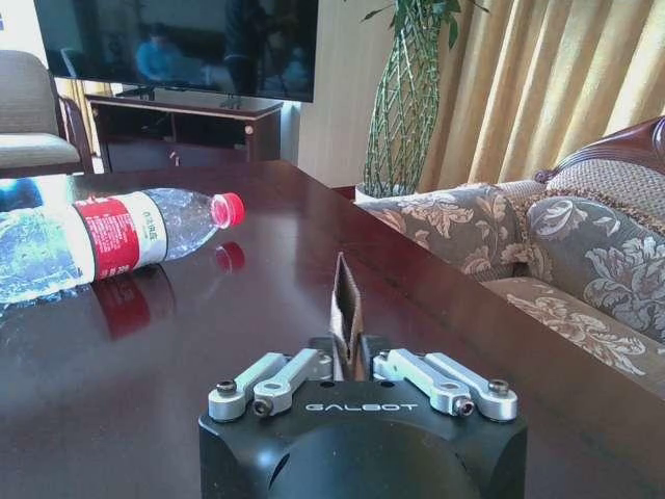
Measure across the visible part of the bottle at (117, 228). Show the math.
Physical size ≈ 6.0 cm
Opposite edges: (113, 196), (124, 271)
Size in the image = √((124 - 113)² + (271 - 196)²) = 76 px
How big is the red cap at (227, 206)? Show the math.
Physical size ≈ 3.1 cm
Opposite edges: (226, 193), (229, 225)
Size in the image = √((229 - 226)² + (225 - 193)²) = 32 px
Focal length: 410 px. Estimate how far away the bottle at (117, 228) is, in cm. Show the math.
Distance = focal length × physical size / size in the image = 410 × 6.0 / 76 = 32.4 cm
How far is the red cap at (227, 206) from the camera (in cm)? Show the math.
Distance = focal length × physical size / size in the image = 410 × 3.1 / 32 = 39.7 cm
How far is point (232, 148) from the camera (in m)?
2.33
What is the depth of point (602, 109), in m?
1.79
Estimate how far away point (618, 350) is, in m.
0.89
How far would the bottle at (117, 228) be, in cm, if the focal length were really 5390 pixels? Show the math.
Distance = focal length × physical size / size in the image = 5390 × 6.0 / 76 = 425.5 cm
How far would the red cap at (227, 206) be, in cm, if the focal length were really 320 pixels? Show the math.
Distance = focal length × physical size / size in the image = 320 × 3.1 / 32 = 31.0 cm
